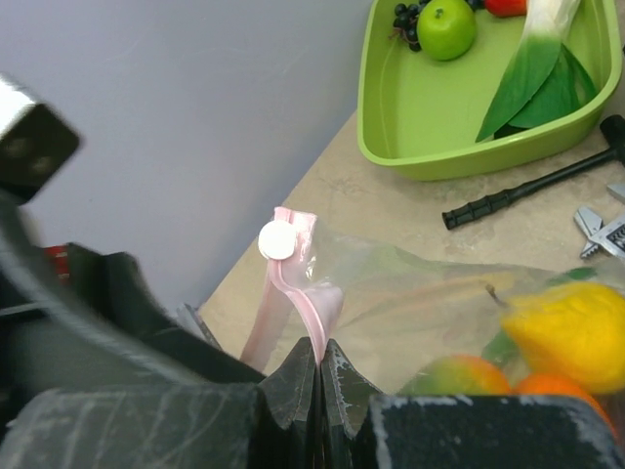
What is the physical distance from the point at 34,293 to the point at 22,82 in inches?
17.07

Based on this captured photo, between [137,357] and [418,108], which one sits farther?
[418,108]

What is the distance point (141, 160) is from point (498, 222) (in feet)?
1.46

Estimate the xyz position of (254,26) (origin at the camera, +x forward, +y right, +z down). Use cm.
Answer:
(55.8, -7.6, -27.1)

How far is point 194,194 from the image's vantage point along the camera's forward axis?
0.62 m

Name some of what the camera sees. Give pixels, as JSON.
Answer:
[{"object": "yellow pear", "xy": [573, 332]}]

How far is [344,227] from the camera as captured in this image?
0.58m

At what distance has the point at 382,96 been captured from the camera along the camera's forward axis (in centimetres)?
60.3

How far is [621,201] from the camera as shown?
396 millimetres

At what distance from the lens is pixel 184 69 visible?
53.4 centimetres

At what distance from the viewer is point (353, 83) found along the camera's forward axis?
26.89 inches

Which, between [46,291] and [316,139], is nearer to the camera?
[46,291]

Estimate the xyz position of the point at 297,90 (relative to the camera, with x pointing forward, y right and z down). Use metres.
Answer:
(0.635, -0.022, -0.215)

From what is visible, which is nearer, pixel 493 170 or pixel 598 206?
pixel 598 206

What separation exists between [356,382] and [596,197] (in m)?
0.42

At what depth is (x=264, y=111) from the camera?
621 millimetres

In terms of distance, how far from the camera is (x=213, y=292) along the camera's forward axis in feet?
2.34

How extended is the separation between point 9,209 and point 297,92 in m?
0.54
